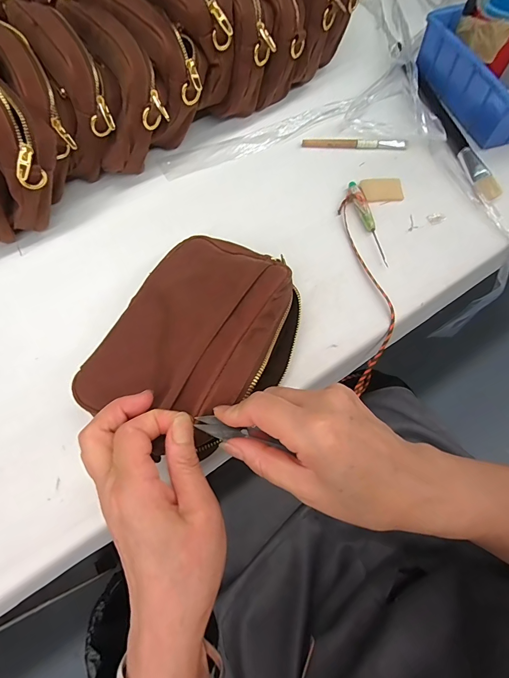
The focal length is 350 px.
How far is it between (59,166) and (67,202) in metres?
0.048

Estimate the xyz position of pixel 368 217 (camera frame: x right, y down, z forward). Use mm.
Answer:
(125, -133, 385)

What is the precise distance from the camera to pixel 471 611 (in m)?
0.242

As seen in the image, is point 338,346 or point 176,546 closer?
point 176,546

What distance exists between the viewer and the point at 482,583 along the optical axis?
260 millimetres

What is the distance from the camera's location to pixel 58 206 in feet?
1.366

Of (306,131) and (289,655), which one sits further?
(306,131)

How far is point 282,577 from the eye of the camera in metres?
0.400

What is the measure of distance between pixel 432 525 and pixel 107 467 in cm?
19.2

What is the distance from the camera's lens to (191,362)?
261mm

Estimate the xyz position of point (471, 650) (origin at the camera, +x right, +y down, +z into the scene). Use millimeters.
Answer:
(134, 194, 219)

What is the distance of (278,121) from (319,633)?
0.607 meters

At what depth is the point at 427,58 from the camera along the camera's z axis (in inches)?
18.85

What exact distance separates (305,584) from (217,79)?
57.2 centimetres

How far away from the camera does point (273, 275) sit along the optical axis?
11.52 inches

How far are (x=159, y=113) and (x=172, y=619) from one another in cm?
43.4

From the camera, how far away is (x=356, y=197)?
39.6 centimetres

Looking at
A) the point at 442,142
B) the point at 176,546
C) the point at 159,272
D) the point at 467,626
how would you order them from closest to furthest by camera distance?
the point at 176,546 < the point at 467,626 < the point at 159,272 < the point at 442,142

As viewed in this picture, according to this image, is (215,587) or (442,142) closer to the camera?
(215,587)

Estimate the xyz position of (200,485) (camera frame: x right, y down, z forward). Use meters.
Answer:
(-0.033, 0.089, 0.213)

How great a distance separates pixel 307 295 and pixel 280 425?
7.57 inches

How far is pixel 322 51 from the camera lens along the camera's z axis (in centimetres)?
46.1

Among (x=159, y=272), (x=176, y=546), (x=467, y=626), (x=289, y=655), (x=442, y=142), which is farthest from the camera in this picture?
(x=442, y=142)
